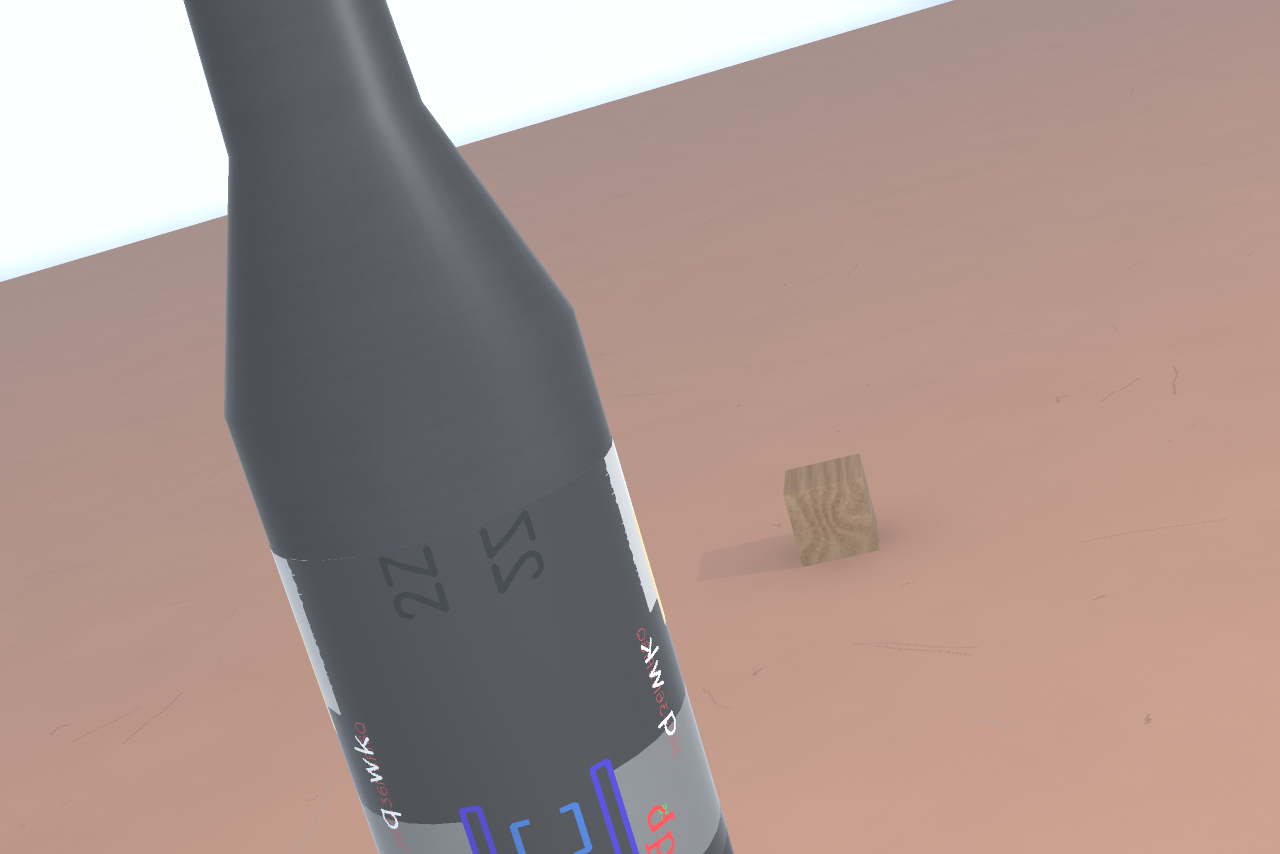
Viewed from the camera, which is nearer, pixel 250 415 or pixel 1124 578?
pixel 250 415

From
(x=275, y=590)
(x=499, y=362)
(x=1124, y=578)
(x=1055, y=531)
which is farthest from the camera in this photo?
(x=275, y=590)

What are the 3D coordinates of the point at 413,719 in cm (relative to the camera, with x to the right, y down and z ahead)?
(-3.6, 4.6, 25.5)

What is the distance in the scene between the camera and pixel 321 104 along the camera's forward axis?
0.244 metres

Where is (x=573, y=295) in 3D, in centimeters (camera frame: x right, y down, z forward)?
(-4.8, -9.5, 116.7)

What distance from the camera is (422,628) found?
250 millimetres

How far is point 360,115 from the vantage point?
24.6 centimetres

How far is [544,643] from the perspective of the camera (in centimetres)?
25.3

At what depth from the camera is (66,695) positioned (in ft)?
1.980

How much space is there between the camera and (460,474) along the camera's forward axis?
24.5cm

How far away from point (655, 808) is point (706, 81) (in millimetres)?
3128

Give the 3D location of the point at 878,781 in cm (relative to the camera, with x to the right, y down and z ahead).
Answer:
(5.5, 8.2, 37.5)

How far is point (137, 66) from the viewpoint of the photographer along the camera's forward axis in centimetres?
338.5

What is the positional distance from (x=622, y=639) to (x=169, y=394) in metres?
1.050

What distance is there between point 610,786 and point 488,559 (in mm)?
44

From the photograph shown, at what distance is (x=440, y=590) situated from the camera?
24.8 cm

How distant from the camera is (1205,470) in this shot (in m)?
0.504

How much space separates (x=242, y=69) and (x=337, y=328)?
0.137 feet

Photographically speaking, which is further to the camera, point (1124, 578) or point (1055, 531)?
point (1055, 531)

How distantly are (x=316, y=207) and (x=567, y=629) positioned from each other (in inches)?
2.98

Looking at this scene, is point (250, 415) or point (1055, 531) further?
point (1055, 531)

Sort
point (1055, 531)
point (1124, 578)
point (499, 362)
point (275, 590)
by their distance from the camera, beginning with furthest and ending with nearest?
1. point (275, 590)
2. point (1055, 531)
3. point (1124, 578)
4. point (499, 362)
